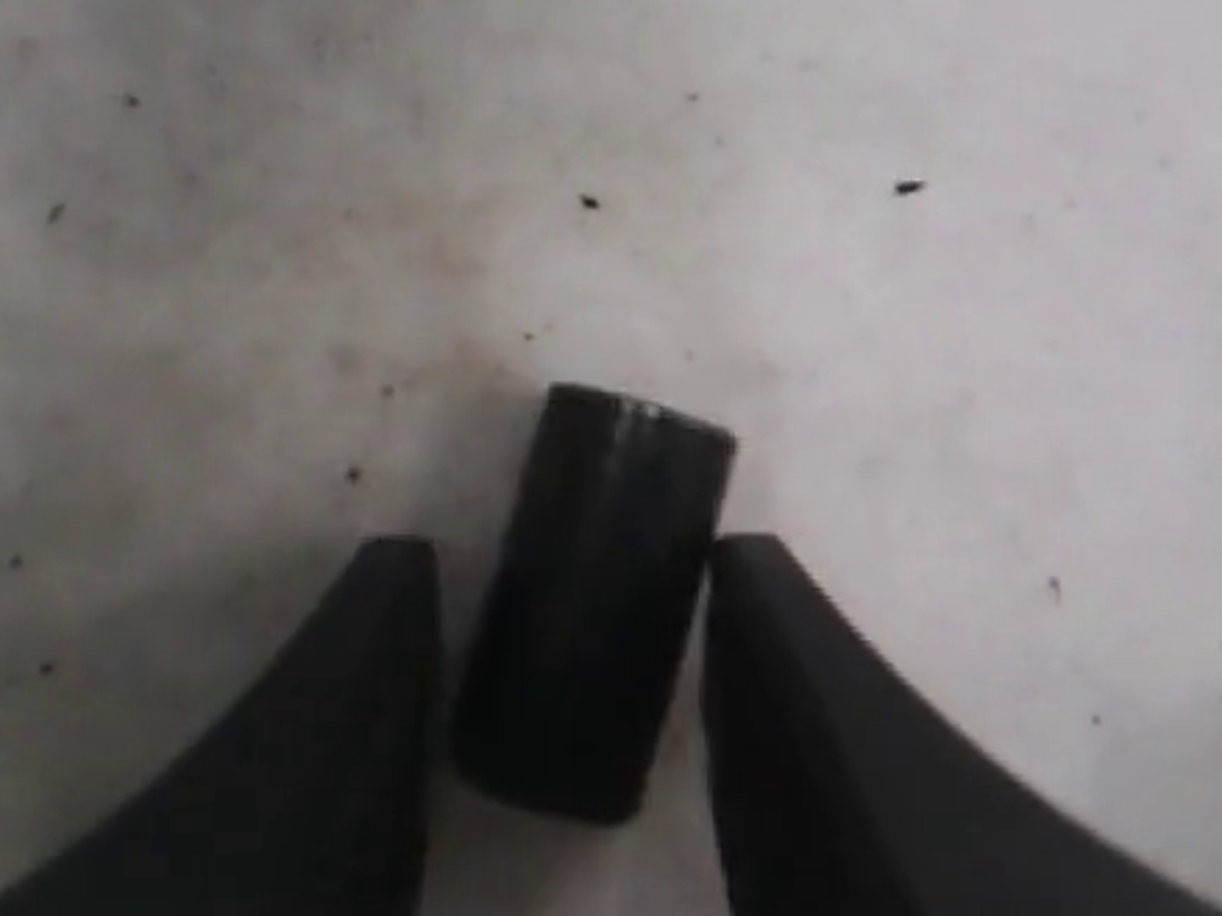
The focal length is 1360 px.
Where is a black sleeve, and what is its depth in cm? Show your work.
Pixel: (599, 633)
Opposite edges: (528, 808), (651, 406)
Apparent size = √((651 − 528)² + (808 − 406)²) = 420 px
True size ≈ 3.4 cm
Distance from the camera = focal length × true size / apparent size = 1360 × 3.4 / 420 = 11.0 cm
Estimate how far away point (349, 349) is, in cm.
12.3
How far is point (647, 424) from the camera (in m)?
0.11
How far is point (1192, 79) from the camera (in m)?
0.15
